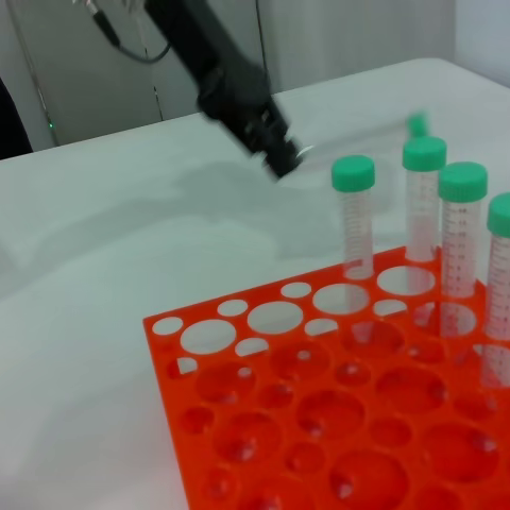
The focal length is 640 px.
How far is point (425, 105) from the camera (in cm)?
70.9
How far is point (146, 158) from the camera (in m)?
0.702
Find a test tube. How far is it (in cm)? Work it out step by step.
Location: (426, 151)
Edge pixels: (425, 136), (425, 261)
Size in pixels = 261 - 136 = 125 px
Physical size ≈ 6.6 cm
Distance from the camera = focal length · physical size / size in pixels = 640 · 6.6 / 125 = 33.8 cm
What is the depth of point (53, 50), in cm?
204.5
